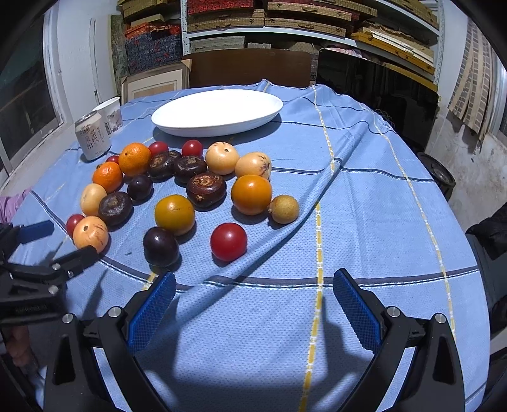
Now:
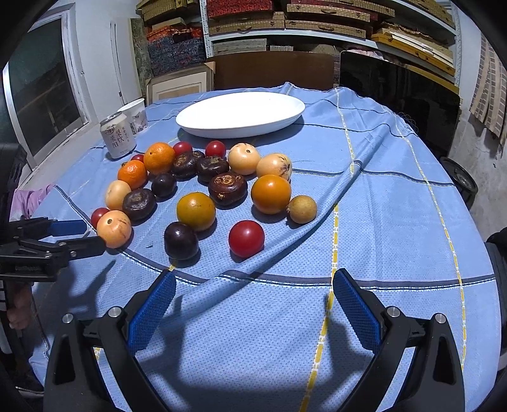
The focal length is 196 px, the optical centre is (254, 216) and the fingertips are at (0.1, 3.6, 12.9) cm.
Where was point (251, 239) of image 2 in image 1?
[233, 242]
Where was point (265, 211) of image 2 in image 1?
[246, 212]
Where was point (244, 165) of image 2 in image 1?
[222, 165]
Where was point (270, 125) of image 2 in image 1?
[248, 123]
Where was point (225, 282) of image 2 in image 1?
[210, 289]
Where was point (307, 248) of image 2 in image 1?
[291, 249]
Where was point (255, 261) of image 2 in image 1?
[240, 265]
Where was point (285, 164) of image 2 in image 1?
[264, 163]
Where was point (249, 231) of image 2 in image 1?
[231, 234]
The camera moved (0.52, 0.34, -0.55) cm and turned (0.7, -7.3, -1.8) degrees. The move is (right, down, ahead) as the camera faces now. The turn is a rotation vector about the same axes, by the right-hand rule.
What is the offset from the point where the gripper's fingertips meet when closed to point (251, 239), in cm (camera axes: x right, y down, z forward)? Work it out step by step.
In image 1: (233, 242)
Lens distortion: small
With the camera's turn undone = (233, 242) rotated by (-0.7, 7.3, 1.8) degrees = (257, 244)
Shift in x = 257 - 251 = 6 px, too small to triangulate
Depth by eye ≈ 14.9 cm
Right of the camera = (x - centre x) × depth / focal length = (251 - 254) × 14.9 / 196 = -0.2 cm
Down from the camera = (y - centre y) × depth / focal length = (239 - 216) × 14.9 / 196 = 1.7 cm
Offset = (right, down, depth) - fingertips = (-0.2, 1.7, 14.9) - (0.1, 3.6, 12.9) = (-0.3, -1.9, 2.0) cm
Would closing now pinch that exact spot? no
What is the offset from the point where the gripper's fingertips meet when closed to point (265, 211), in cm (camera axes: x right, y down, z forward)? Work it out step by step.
In image 1: (246, 212)
Lens distortion: small
With the camera's turn undone = (246, 212) rotated by (-0.7, 7.3, 1.8) degrees = (271, 215)
Shift in x = 271 - 265 = 6 px, too small to triangulate
Depth by eye ≈ 18.1 cm
Right of the camera = (x - centre x) × depth / focal length = (265 - 254) × 18.1 / 196 = 1.0 cm
Down from the camera = (y - centre y) × depth / focal length = (211 - 216) × 18.1 / 196 = -0.5 cm
Offset = (right, down, depth) - fingertips = (1.0, -0.5, 18.1) - (0.1, 3.6, 12.9) = (0.9, -4.1, 5.2) cm
Would closing now pinch that exact spot? no
